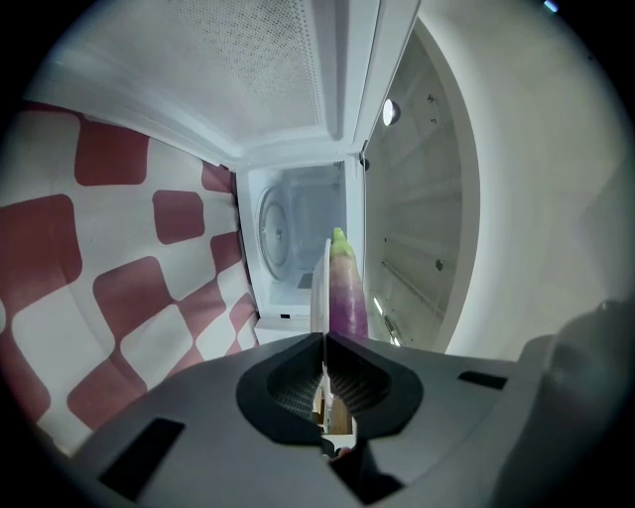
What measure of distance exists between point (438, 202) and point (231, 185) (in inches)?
138.63

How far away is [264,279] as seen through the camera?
0.312 meters

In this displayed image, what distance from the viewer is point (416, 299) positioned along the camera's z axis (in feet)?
11.218

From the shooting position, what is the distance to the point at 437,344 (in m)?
1.306

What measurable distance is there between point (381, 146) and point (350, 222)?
19.019 ft

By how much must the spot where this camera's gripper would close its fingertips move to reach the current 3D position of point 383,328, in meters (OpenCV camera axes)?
(2.182, 2.414, 4.523)

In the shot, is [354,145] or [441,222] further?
[441,222]

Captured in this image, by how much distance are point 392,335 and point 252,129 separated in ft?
17.212

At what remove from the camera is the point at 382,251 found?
531.3 centimetres

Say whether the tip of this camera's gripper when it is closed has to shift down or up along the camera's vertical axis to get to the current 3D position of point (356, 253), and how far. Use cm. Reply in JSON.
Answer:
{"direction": "up", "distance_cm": 6.0}

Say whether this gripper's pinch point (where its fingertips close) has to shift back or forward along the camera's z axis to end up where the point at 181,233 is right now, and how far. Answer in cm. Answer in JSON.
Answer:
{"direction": "forward", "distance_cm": 4.6}

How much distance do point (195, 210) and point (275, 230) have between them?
0.653 ft

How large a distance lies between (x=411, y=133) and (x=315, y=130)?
4.401 metres

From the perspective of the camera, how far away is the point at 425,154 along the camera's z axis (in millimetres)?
2487

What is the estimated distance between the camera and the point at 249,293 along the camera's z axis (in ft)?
1.054

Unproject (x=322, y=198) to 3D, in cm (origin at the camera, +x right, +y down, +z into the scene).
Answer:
(1.1, -20.0, 49.1)

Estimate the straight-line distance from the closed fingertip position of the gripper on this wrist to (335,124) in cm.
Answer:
22.0

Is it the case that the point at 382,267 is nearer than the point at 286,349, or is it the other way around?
the point at 286,349

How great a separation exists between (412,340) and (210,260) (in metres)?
4.832

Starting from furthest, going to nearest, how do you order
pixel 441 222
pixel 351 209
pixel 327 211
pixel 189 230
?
pixel 441 222 > pixel 327 211 > pixel 351 209 > pixel 189 230

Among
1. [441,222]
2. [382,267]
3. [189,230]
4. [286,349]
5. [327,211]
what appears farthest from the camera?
[382,267]

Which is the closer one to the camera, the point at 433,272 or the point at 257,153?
the point at 257,153

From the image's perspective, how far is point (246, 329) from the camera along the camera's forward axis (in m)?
0.295

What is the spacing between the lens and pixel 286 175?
37.2 cm

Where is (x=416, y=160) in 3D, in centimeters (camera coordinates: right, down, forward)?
(232.3, -234.6, 286.1)

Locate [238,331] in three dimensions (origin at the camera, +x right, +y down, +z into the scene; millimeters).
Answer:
(-166, 153, 266)

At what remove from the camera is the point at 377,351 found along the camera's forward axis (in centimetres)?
7.1
